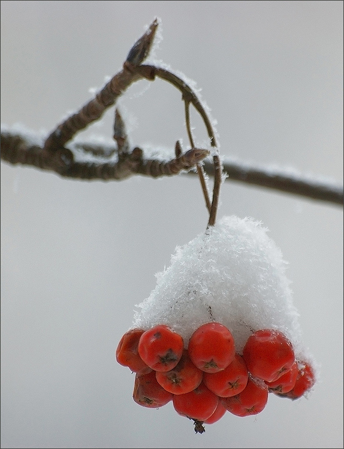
Query: How far does the red berry located at (x=268, y=354) lie from the point of view of this shot?
Result: 10.7 centimeters
Query: How far does the hanging berry cluster located at (x=214, y=306) lie from the point of view of this shot?
Result: 11.3 centimeters
Query: How far does the cluster of red berries located at (x=211, y=370) lie from the point of view of this shot?
Result: 10.6 centimeters
Query: How far does the spot at pixel (x=148, y=170) lie from the point of view of this shot?
Result: 14.4 centimeters
Query: How far does the twig located at (x=204, y=116) lie from the point of view of this shot?
Result: 12.4 centimeters
